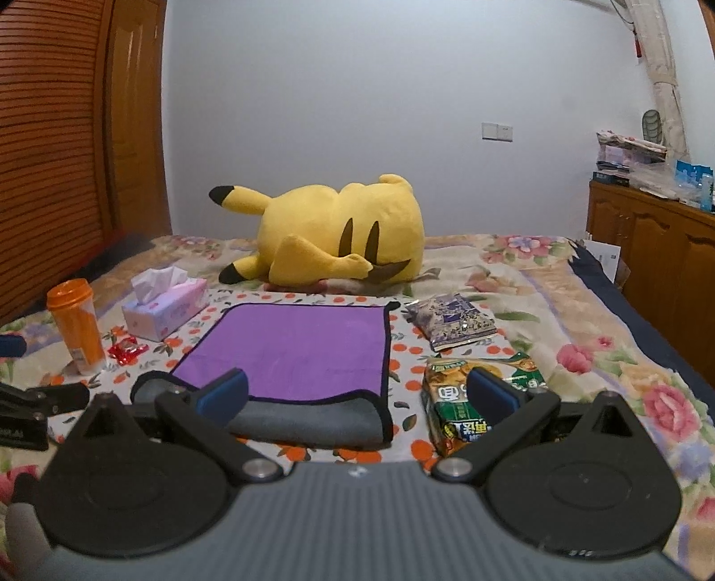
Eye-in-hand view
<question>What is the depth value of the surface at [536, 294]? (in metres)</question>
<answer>approximately 0.673 meters</answer>
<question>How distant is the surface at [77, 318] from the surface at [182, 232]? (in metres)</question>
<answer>approximately 1.859 meters</answer>
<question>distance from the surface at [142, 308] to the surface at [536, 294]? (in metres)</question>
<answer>approximately 0.794 meters</answer>
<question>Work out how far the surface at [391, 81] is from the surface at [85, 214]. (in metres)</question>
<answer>approximately 1.539 meters</answer>
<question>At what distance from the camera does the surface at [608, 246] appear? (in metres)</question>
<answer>approximately 1.313 meters</answer>
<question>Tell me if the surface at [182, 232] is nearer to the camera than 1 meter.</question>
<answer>no</answer>
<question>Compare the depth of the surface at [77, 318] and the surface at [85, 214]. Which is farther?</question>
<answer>the surface at [85, 214]</answer>
